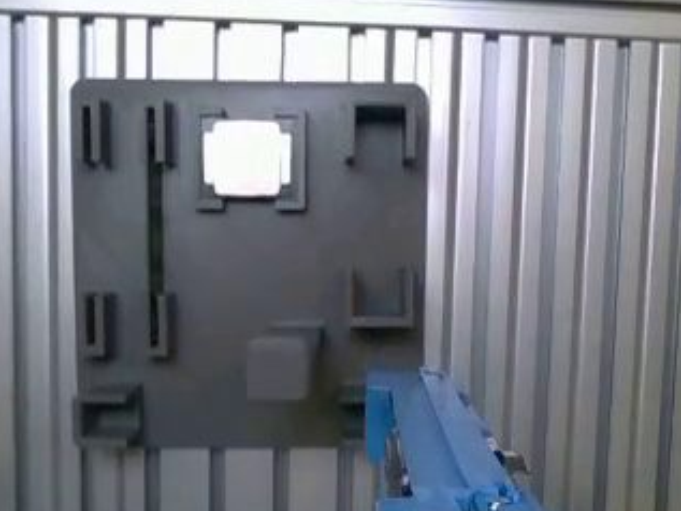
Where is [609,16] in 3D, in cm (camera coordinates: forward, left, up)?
(51.4, -16.1, 14.3)

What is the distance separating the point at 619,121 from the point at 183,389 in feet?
1.010

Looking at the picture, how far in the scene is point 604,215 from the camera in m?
0.511

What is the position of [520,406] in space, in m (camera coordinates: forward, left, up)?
(0.509, -0.110, -0.092)

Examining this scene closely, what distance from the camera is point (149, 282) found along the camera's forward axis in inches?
19.79

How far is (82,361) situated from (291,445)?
0.132m

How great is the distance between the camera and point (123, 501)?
514 millimetres

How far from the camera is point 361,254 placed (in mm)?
506

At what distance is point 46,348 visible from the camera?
1.687 ft

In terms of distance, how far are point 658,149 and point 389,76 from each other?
16.8 centimetres

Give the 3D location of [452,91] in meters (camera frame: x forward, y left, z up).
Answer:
(0.513, -0.067, 0.097)

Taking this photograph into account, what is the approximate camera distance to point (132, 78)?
0.510 m

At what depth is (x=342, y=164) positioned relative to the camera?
505 millimetres

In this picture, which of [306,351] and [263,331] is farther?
[263,331]

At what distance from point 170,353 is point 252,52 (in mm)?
183

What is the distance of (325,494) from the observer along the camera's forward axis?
0.511 metres

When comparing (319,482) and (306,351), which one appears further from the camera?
(319,482)

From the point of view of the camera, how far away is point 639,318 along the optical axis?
511 mm

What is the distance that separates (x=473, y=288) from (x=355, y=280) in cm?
7.2

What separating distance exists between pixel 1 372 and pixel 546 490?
1.109 ft

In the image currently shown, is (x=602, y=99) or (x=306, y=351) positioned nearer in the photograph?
(x=306, y=351)
